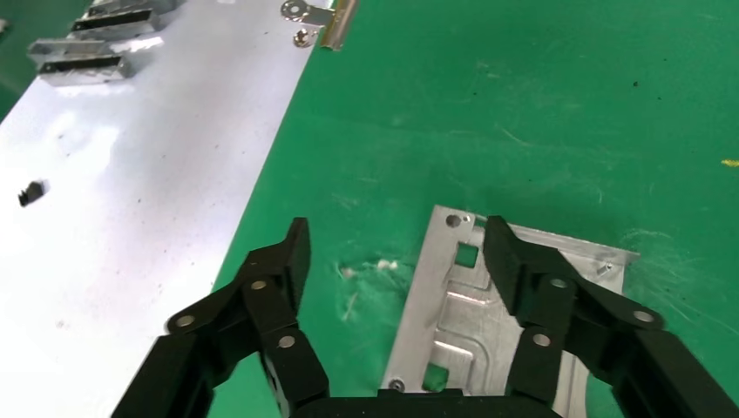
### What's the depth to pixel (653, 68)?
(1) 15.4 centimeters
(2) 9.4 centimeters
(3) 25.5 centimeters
3

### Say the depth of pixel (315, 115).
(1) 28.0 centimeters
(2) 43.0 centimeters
1

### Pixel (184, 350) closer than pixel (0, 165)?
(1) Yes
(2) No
1

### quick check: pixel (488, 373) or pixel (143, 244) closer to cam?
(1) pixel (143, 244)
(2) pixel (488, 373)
2

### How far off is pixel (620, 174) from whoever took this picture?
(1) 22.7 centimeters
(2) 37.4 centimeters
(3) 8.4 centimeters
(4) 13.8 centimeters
1

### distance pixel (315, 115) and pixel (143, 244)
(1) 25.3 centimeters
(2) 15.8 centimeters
1

